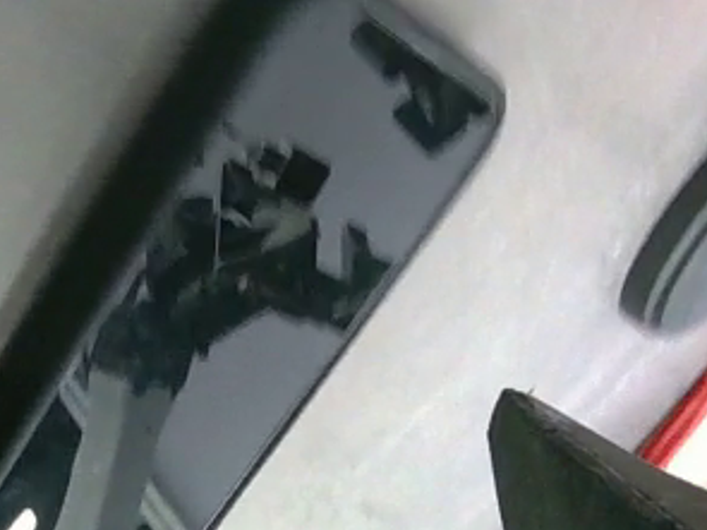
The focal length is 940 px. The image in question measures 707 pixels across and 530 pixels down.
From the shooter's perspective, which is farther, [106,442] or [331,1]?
[106,442]

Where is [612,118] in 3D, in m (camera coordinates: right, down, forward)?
(0.064, -0.037, 0.250)

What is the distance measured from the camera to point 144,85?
0.422 ft

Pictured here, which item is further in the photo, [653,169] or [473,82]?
[653,169]

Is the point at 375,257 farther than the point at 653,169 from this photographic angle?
No

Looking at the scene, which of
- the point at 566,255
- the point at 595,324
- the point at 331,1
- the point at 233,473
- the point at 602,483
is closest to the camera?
the point at 602,483

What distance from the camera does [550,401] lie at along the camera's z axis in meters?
0.388

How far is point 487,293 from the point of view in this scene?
0.873ft

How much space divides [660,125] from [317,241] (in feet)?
0.471

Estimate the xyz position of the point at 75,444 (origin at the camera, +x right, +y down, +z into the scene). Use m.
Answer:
(-0.048, 0.031, 0.156)

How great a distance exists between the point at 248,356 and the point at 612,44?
0.112 meters

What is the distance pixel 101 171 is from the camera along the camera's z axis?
5.23 inches

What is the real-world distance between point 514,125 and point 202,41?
10.1 cm

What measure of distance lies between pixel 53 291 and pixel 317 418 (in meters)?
0.114

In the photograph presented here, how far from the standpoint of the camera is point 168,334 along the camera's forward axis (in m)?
0.155

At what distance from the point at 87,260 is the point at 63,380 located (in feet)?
0.065

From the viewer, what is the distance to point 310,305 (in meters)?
0.182

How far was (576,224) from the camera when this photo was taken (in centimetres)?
28.0

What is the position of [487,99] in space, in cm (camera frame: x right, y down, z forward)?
(2.4, -3.0, 18.0)

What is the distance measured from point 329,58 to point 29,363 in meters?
0.066

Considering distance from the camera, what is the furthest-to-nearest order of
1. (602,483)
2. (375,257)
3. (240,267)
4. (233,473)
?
(233,473)
(375,257)
(240,267)
(602,483)

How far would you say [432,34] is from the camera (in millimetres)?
170

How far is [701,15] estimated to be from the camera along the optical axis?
24.7cm
